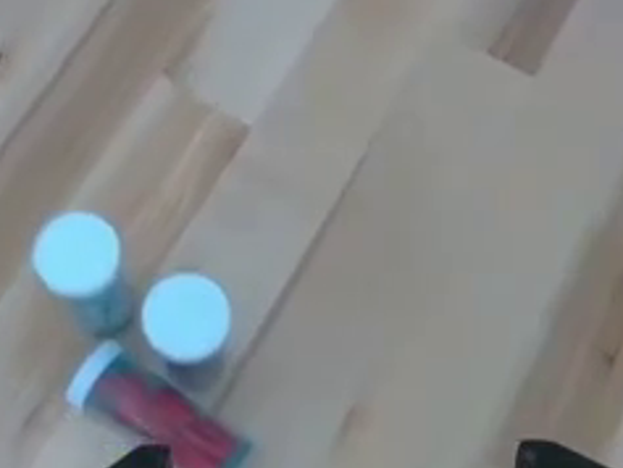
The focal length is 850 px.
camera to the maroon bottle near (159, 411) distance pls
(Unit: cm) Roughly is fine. 29
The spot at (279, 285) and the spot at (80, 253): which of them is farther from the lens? spot at (279, 285)
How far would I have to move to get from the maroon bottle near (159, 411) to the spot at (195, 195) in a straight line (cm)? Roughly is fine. 9
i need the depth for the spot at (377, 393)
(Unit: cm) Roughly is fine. 31
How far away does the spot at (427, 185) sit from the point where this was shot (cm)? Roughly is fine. 34
